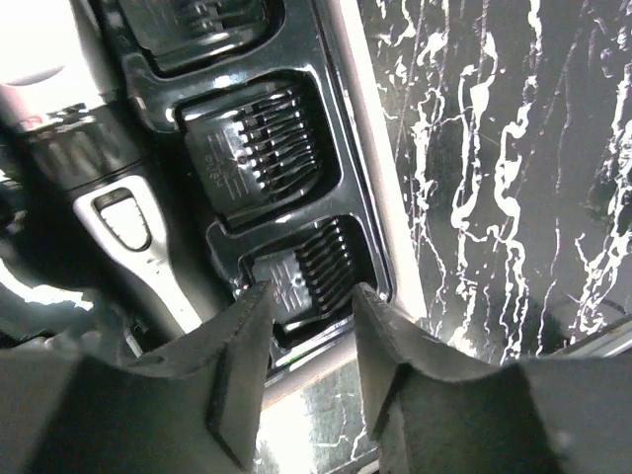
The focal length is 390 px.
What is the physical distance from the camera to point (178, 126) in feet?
0.435

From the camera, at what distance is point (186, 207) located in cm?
14.8

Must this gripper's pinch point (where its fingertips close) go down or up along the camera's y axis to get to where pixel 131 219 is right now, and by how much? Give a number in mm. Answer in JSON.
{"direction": "up", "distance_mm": 27}

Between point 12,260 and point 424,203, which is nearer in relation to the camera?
point 12,260

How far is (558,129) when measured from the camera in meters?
0.279

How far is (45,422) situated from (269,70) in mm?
128

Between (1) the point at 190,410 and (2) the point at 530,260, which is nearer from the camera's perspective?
(1) the point at 190,410

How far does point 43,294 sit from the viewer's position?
0.426 feet

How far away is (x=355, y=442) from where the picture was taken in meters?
0.297

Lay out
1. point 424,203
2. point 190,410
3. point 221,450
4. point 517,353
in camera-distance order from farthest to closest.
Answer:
point 517,353
point 424,203
point 221,450
point 190,410

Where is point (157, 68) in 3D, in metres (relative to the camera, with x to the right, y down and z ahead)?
(-0.053, -0.057, 0.126)

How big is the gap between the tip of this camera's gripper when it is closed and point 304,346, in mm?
42

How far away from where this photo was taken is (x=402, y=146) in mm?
230

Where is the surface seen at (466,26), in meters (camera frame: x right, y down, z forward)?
(0.087, -0.125, 0.222)

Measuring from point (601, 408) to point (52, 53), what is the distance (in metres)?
0.149

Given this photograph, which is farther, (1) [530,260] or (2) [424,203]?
(1) [530,260]

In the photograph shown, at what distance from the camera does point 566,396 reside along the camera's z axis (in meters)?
0.034

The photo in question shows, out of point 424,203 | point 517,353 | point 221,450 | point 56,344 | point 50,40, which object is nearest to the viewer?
point 221,450

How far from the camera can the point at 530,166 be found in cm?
27.9

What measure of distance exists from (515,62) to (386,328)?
0.744 feet

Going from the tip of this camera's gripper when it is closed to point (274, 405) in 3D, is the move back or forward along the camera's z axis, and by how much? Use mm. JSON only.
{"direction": "forward", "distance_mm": 25}

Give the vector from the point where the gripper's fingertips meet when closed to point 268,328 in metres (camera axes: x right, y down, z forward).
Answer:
(-0.018, 0.015, 0.003)

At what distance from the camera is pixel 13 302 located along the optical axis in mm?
127

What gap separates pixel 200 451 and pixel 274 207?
0.333ft

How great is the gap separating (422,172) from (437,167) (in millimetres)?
12

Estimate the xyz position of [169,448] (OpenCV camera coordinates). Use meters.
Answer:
(-0.023, 0.033, 0.060)

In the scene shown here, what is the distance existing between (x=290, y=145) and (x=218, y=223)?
0.136 feet
